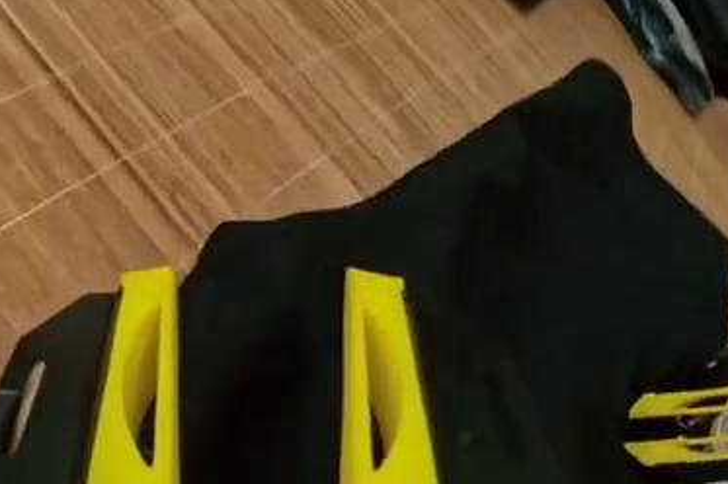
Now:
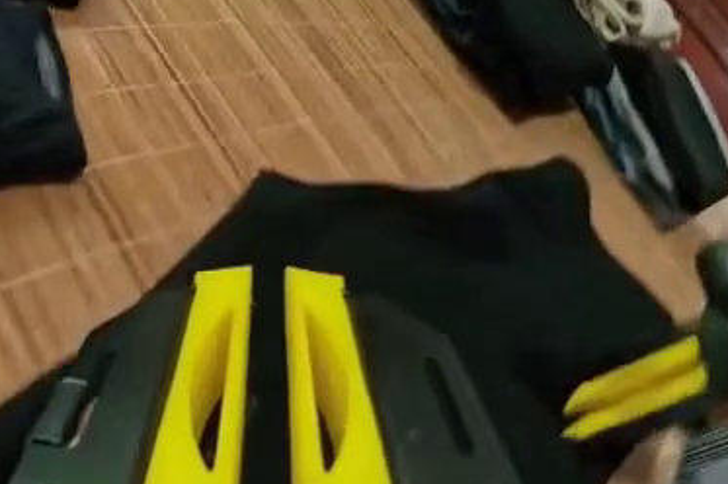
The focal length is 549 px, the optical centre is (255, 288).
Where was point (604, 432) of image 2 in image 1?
[681, 464]
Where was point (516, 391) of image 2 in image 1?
[576, 430]
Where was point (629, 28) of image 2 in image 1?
out of view
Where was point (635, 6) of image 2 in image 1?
out of view
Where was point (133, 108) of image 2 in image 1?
out of view
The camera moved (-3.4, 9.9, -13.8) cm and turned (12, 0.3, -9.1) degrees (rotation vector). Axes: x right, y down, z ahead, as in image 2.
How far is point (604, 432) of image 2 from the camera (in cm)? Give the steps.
In image 1: (681, 464)
Lens distortion: too large to triangulate
Estimated depth ≈ 40.6 cm
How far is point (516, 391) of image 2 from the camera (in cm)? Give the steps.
In image 1: (576, 430)
Lens distortion: too large to triangulate
Estimated depth ≈ 41.9 cm
